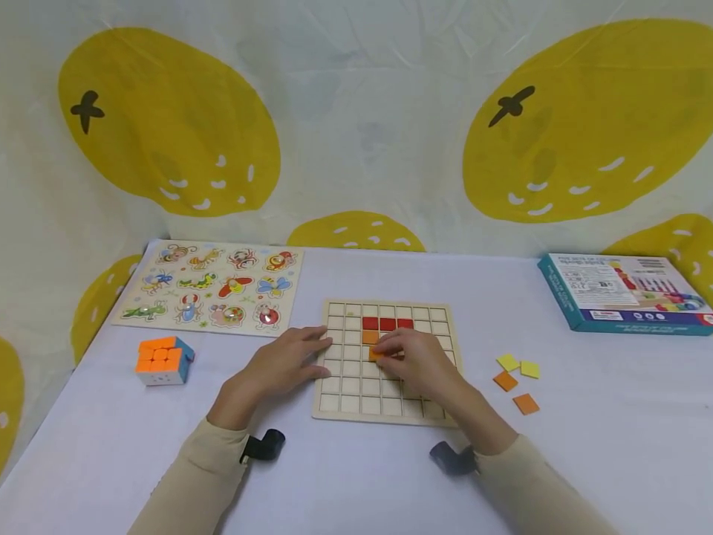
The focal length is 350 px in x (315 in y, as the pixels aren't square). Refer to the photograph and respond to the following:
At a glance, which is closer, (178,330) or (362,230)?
(178,330)

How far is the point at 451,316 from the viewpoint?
61.0 centimetres

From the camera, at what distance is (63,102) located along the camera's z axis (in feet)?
1.484

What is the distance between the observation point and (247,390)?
40.5 cm

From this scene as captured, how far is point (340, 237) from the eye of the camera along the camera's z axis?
2.255 feet

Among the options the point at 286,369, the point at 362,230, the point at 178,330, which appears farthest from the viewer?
the point at 362,230

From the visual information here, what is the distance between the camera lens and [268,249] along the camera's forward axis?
69.7 centimetres

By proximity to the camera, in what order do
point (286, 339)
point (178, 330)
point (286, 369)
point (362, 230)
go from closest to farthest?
point (286, 369)
point (286, 339)
point (178, 330)
point (362, 230)

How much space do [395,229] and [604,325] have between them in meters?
0.382

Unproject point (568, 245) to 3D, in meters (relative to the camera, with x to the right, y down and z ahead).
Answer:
(0.400, -0.047, 0.692)

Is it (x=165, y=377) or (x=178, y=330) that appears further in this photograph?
(x=178, y=330)

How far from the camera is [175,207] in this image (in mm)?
637

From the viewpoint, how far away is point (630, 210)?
61.9 centimetres

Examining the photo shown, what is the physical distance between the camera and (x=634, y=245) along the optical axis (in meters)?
0.681

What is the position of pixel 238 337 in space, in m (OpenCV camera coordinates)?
(-0.195, 0.129, 0.563)

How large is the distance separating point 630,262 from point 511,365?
348mm

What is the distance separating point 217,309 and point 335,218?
0.913 feet

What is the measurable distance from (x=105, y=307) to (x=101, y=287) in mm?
43

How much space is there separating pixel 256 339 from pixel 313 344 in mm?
115

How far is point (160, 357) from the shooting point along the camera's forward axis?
18.48 inches

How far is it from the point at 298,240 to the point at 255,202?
12.3cm

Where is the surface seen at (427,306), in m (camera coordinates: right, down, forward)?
(0.123, 0.076, 0.620)
